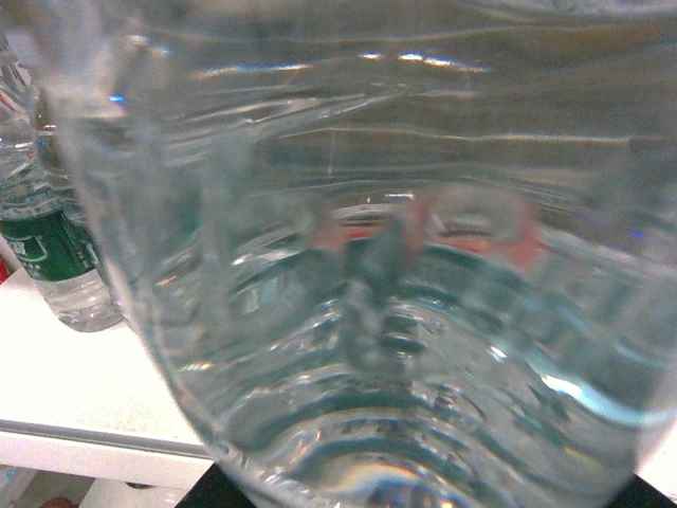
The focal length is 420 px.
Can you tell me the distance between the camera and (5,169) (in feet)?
0.876

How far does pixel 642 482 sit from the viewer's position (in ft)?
0.260

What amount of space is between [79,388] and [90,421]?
0.120 ft

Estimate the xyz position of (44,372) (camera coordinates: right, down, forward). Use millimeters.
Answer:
(-242, 89, 337)

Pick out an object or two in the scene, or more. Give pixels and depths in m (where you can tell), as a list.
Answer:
- clear ribbed water bottle [381,275]
- neighbour [48,243]: 0.299 m

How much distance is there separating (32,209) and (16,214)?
1.3 cm

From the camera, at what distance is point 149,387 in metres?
0.316

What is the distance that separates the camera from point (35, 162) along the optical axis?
0.267 meters

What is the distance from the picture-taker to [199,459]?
270mm

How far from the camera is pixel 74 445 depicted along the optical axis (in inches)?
11.32

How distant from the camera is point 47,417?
0.995ft

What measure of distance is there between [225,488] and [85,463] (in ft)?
0.916

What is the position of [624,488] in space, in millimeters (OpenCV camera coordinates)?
(51, 42, 77)

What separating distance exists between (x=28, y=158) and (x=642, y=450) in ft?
1.278

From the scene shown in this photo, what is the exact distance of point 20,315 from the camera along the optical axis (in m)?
0.393
